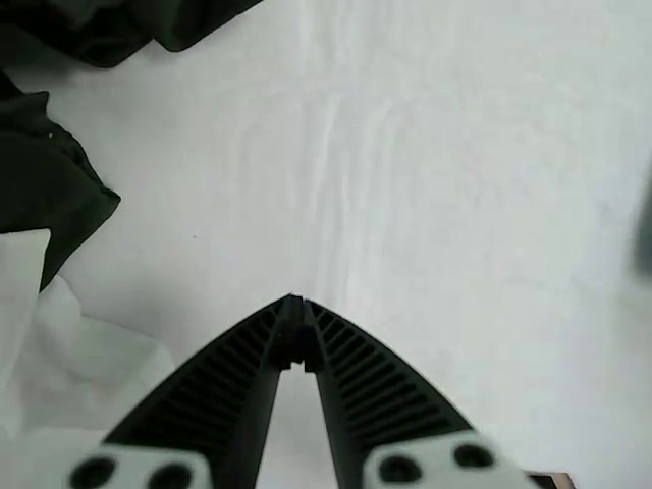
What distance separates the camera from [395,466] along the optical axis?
7.5 cm

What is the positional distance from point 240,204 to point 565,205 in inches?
5.62

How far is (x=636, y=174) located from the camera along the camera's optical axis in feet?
0.645

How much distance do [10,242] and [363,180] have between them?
0.144 m

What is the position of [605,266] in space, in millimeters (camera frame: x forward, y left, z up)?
(213, -129, -9)

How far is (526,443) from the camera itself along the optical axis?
25.7 cm

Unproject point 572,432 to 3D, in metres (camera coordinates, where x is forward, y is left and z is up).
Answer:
(0.253, -0.135, -0.102)

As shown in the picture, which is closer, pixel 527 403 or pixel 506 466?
pixel 506 466

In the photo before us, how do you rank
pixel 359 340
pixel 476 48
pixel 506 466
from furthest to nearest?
pixel 476 48 → pixel 359 340 → pixel 506 466

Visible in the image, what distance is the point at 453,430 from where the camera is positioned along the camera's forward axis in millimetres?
82

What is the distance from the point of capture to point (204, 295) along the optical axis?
0.728 ft

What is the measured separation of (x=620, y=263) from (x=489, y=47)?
117 mm

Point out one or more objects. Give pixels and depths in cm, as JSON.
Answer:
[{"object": "white cloth", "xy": [72, 366], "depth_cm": 21.7}, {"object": "crumpled black garment", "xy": [51, 173], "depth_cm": 17.4}]

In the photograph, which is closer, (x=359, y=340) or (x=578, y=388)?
(x=359, y=340)

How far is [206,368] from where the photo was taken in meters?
0.099

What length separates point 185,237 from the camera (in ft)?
0.690

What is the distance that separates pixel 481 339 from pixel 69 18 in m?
0.212

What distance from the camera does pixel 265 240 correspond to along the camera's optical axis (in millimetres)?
210
